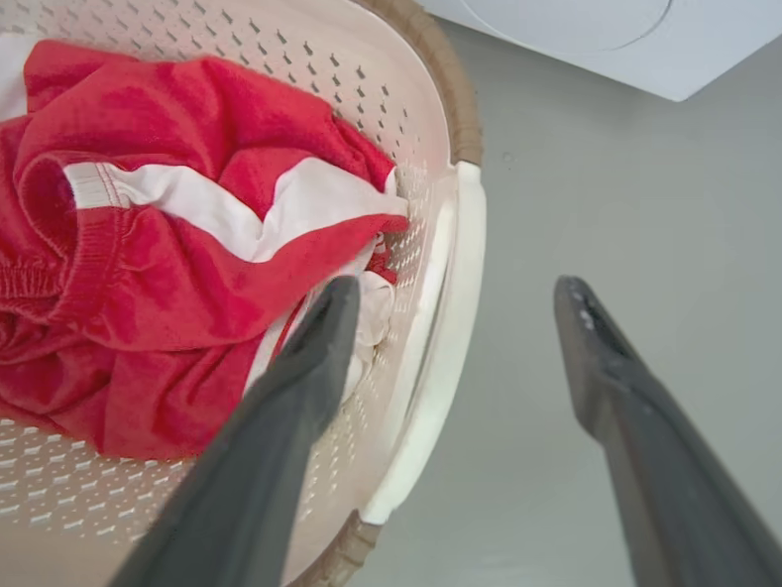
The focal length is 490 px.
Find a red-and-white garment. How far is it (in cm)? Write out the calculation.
Location: (81, 266)
Opposite edges: (59, 430), (185, 63)
Span in pixels = √((185 − 59)² + (430 − 63)²) = 388 px
Physical span ≈ 19.6 cm
Distance = focal length × physical span / span in pixels = 490 × 19.6 / 388 = 24.8 cm
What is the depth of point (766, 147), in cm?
38.3
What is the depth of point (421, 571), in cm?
30.3
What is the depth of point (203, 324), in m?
0.233
